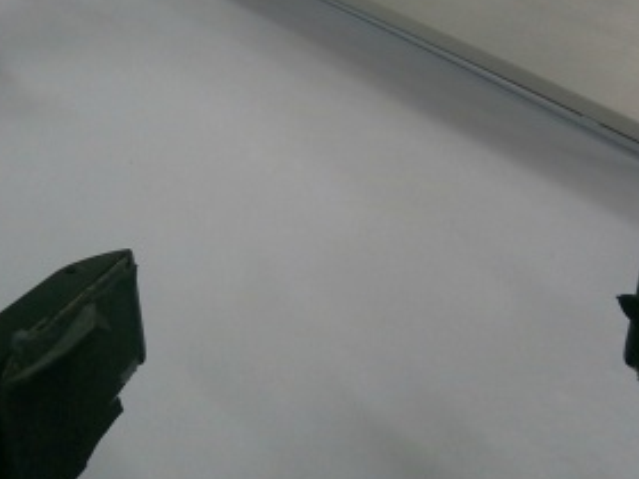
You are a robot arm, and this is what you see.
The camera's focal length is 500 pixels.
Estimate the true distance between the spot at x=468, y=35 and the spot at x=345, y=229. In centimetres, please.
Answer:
That's roughly 14.5 centimetres.
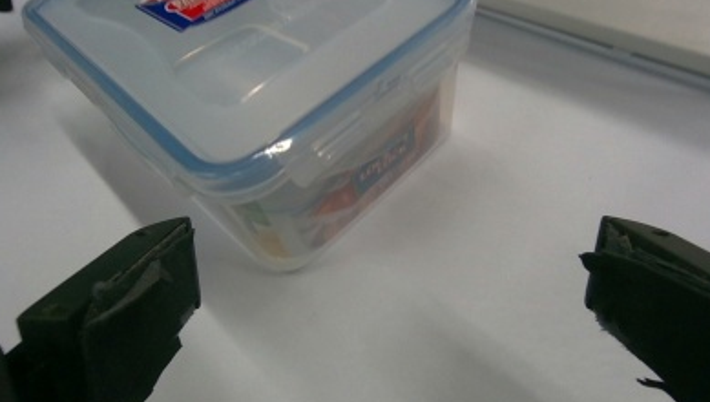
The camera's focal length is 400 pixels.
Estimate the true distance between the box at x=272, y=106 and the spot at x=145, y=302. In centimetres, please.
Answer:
That's roughly 7.4 centimetres.
